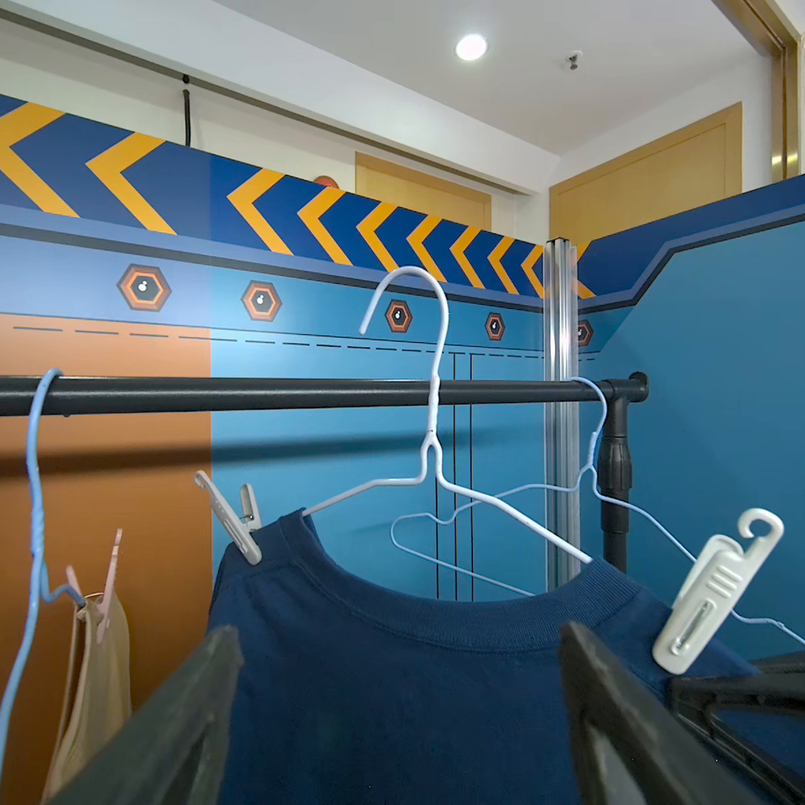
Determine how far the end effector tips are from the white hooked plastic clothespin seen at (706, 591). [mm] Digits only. 166
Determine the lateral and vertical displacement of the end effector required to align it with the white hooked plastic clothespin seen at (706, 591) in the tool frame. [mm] 131 right, 70 down
